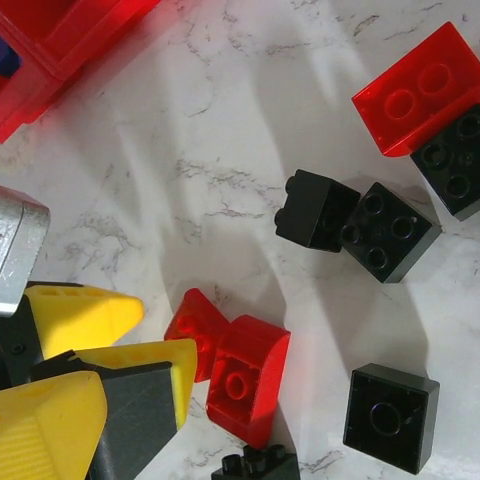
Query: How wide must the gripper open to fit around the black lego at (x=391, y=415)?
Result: roughly 3.4 cm
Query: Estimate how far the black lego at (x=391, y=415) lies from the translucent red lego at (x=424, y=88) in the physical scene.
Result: roughly 13.2 cm
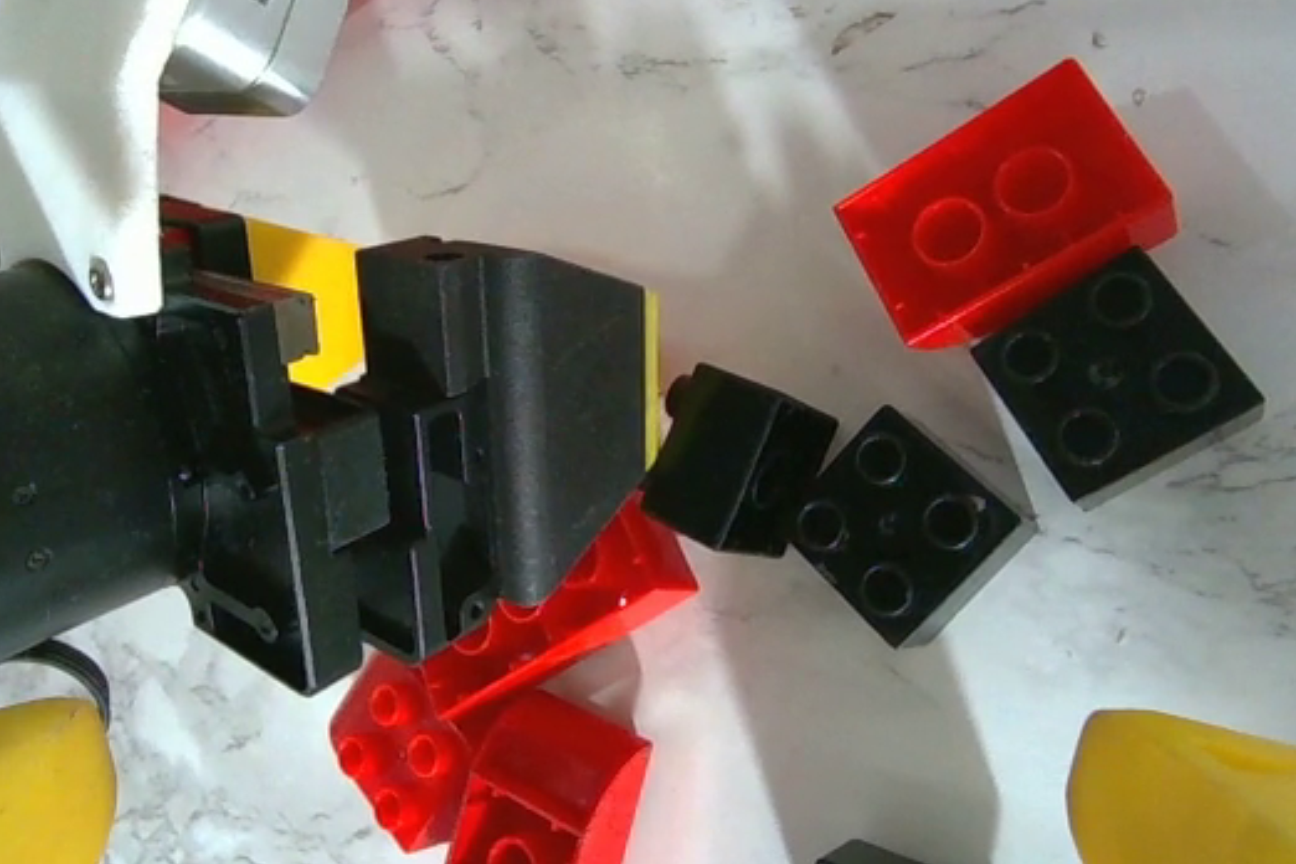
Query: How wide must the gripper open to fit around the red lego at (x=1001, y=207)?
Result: roughly 3.4 cm
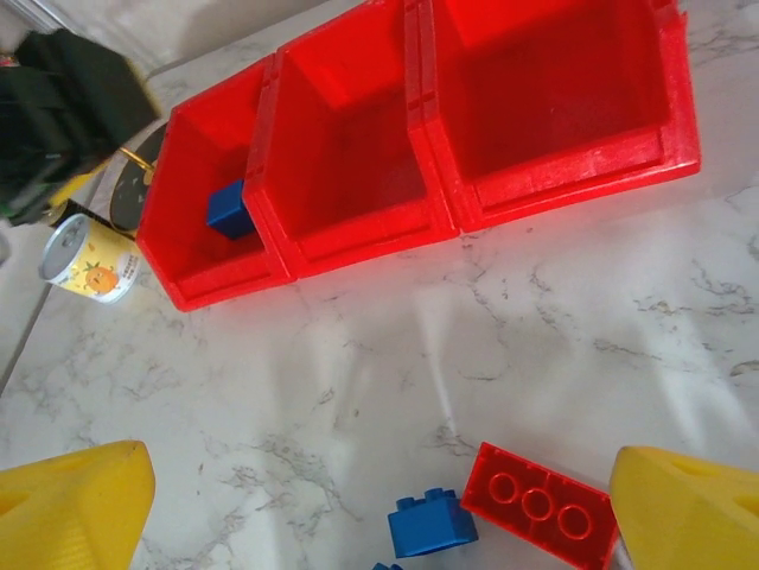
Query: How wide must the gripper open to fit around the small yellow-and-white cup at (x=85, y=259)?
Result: roughly 10.0 cm
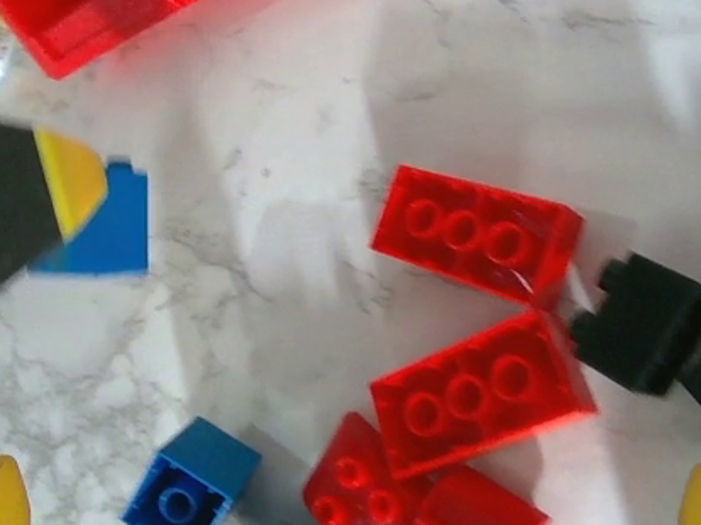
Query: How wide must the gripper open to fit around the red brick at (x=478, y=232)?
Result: roughly 3.3 cm
